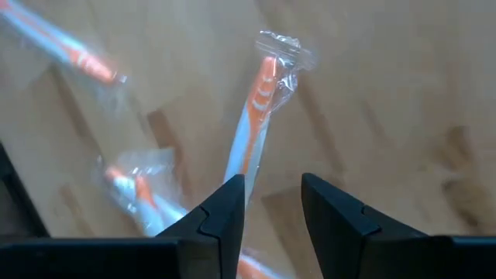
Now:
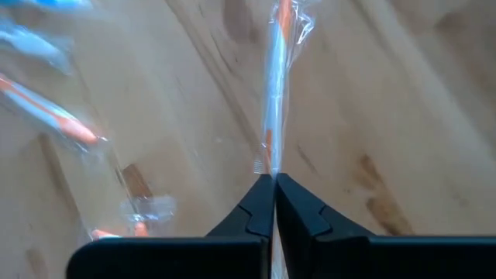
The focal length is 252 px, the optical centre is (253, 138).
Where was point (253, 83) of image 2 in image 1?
[314, 15]
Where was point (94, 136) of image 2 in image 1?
[111, 74]
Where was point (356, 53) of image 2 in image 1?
out of view
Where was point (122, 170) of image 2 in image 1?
[146, 116]
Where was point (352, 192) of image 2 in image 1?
[427, 170]
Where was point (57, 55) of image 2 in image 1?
out of view
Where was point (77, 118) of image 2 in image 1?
[89, 49]
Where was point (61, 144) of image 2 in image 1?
[75, 80]
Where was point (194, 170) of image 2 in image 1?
[229, 123]
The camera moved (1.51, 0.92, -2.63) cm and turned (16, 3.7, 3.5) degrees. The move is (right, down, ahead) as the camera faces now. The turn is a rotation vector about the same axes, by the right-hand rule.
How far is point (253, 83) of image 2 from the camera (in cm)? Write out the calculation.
In image 1: (314, 15)
Lens distortion: small
Corrected for the turn = (314, 15) rotated by (-16, -3.7, -3.5) degrees = (288, 92)
Disparity in x = 288 − 253 = 35 px
Pixels from centre = 288 − 253 = 35 px
Depth = (focal length × move right − pixels from centre × move ahead) ÷ disparity = (252 × 1.51 − 35 × (-2.63)) ÷ 35 = (380.52 − (-92.05)) ÷ 35 = 472.57 ÷ 35 = 13.5 cm
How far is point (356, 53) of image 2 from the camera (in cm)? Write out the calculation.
In image 1: out of view, so can't triangulate
Estimated depth ≈ 12.2 cm
